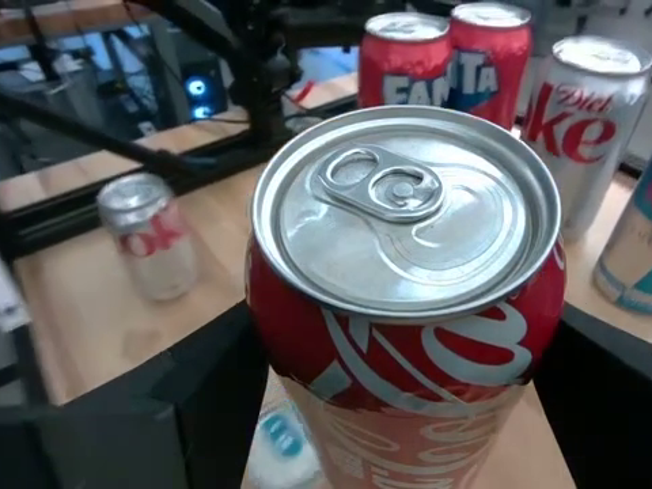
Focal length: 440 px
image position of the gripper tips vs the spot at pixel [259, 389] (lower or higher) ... higher
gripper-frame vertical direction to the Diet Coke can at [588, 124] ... up
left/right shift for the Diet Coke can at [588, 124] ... right by 0.114 m
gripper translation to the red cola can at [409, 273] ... left by 0.004 m, up by 0.025 m and back by 0.029 m
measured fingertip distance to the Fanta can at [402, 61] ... 0.215 m
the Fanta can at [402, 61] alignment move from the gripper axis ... right by 0.010 m and up by 0.066 m
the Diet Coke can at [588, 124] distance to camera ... 0.250 m
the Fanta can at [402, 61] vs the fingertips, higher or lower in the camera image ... higher
